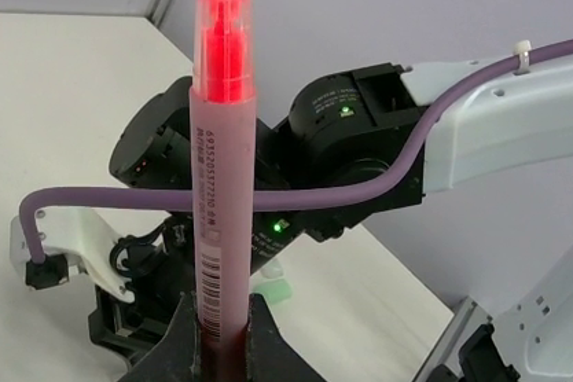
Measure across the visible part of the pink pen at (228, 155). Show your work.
Real span ≈ 1.0 cm
Opposite edges: (191, 155), (253, 155)
Span in the image = 253 − 191 = 62 px
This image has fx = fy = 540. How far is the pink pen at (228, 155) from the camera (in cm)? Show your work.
Depth = focal length × real span / span in the image = 540 × 1.0 / 62 = 8.7 cm
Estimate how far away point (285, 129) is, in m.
0.33
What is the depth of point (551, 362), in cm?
44.8
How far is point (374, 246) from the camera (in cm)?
78.8
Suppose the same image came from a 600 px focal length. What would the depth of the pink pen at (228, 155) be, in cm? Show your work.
Depth = focal length × real span / span in the image = 600 × 1.0 / 62 = 9.7 cm
